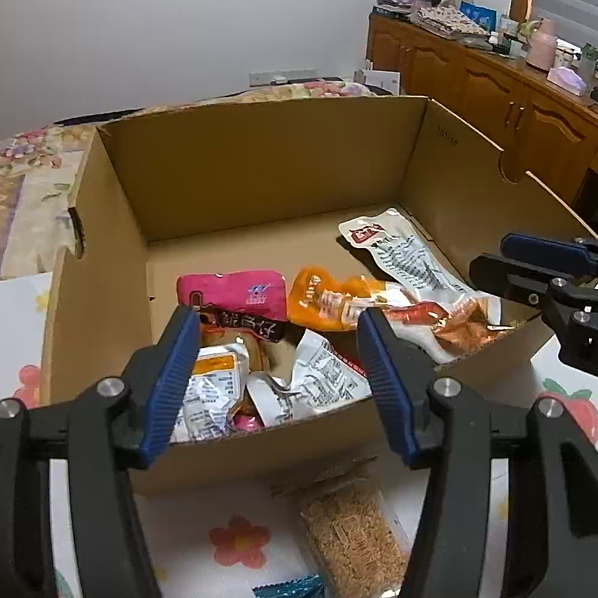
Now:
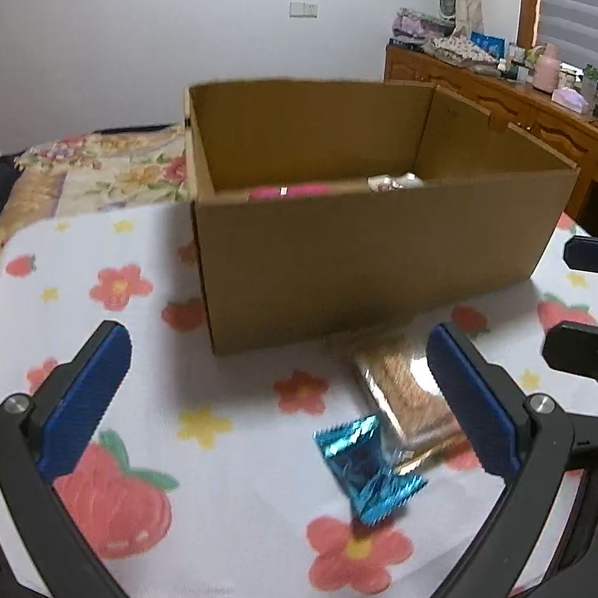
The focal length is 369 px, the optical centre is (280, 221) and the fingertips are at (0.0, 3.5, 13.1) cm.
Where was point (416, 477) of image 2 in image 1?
out of view
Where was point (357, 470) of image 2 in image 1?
out of view
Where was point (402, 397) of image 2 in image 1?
[350, 565]
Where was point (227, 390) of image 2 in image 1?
[156, 539]
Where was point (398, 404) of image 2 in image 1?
[345, 572]
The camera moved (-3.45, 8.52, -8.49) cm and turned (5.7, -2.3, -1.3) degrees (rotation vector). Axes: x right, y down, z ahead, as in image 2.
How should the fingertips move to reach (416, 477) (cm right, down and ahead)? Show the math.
In image 1: out of view, so can't triangulate
Depth: about 14.5 cm
Right of the camera: about 6.9 cm
Down from the camera: about 13.0 cm
From the fingertips = (right, down, depth) - fingertips = (6.9, 13.0, 14.5) - (0.0, 3.5, 13.1) = (6.9, 9.5, 1.4) cm
Between the fingers? no
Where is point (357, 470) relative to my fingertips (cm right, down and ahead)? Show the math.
In image 1: out of view, so can't triangulate
Depth: about 16.0 cm
Right of the camera: about 4.1 cm
Down from the camera: about 13.2 cm
From the fingertips = (right, down, depth) - fingertips = (4.1, 13.2, 16.0) - (0.0, 3.5, 13.1) = (4.1, 9.7, 2.9) cm
Between the fingers? no
